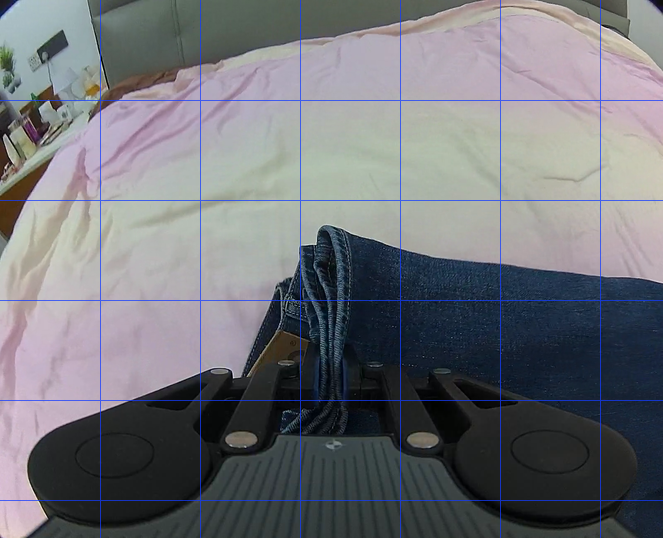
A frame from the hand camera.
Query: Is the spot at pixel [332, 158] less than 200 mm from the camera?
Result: no
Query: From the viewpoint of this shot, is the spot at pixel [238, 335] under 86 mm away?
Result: no
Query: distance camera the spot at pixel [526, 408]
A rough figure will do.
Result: approx. 63 mm
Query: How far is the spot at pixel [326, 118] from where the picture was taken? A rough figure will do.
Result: approx. 317 mm
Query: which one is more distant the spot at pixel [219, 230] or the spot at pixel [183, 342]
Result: the spot at pixel [219, 230]
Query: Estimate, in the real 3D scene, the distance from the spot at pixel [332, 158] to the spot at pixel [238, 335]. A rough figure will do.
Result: approx. 186 mm
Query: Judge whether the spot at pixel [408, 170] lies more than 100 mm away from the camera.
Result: yes
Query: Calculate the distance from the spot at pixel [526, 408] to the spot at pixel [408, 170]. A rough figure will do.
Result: approx. 247 mm
